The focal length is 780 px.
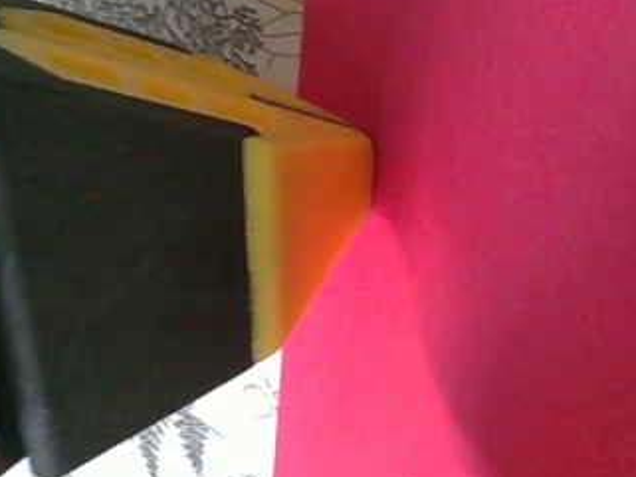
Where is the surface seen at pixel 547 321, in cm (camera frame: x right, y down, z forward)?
(3.4, 1.2, 11.4)

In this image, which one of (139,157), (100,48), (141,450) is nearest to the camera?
(139,157)

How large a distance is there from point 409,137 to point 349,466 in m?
0.064

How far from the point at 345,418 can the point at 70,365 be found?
0.061 meters

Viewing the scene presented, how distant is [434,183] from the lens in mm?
125

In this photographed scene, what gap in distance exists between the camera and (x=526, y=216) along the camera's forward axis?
0.113 metres

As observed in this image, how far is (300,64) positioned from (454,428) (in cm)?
7.1

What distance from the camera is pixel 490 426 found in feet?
0.403

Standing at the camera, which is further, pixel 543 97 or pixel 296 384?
pixel 296 384

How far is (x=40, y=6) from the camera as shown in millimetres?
129

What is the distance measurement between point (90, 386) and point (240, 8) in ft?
0.263

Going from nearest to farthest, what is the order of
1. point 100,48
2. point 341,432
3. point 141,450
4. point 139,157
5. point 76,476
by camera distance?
point 139,157 < point 100,48 < point 341,432 < point 141,450 < point 76,476

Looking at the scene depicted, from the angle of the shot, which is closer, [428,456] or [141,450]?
[428,456]

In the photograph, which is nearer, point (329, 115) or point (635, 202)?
point (635, 202)

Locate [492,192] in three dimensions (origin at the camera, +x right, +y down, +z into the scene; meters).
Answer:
(0.026, -0.007, 0.117)

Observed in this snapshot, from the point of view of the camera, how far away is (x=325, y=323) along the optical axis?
14.8 centimetres

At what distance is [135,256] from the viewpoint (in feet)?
0.329

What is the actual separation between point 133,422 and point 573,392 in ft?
0.210

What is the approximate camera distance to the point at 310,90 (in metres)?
0.142

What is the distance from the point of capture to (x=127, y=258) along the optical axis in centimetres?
10.0

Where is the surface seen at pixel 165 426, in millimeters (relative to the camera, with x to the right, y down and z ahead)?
(-38, 47, 193)

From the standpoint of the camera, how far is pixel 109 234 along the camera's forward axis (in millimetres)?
98

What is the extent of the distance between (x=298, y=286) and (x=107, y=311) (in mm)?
28
